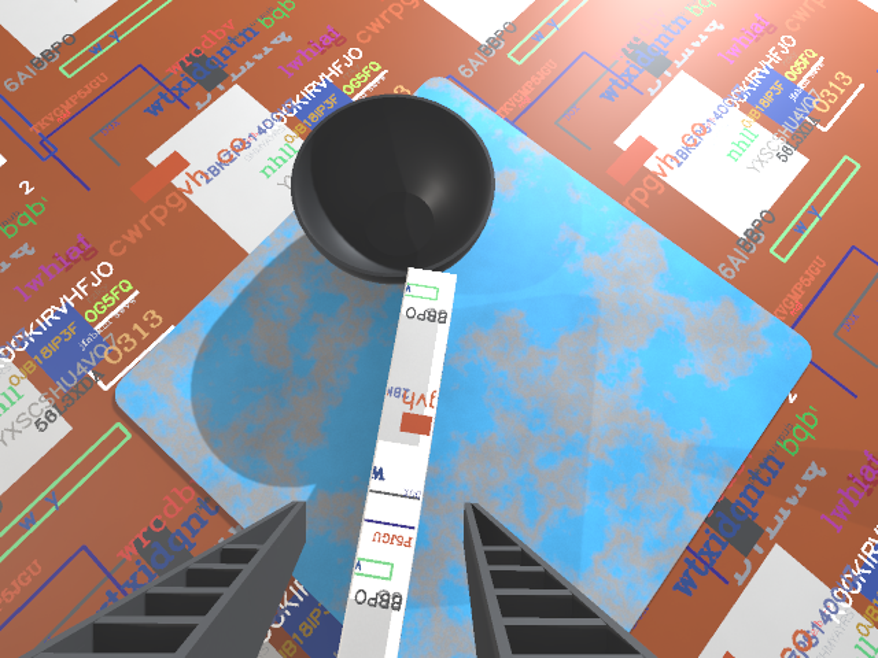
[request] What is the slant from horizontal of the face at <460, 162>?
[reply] 62°
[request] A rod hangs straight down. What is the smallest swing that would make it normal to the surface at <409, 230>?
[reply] 0°
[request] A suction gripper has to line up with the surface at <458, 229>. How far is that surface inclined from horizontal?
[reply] 46°
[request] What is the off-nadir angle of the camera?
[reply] 14°
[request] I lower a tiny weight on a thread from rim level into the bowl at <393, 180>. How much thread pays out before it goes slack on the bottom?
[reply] 47 millimeters
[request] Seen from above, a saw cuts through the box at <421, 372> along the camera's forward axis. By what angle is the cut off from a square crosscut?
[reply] 81°
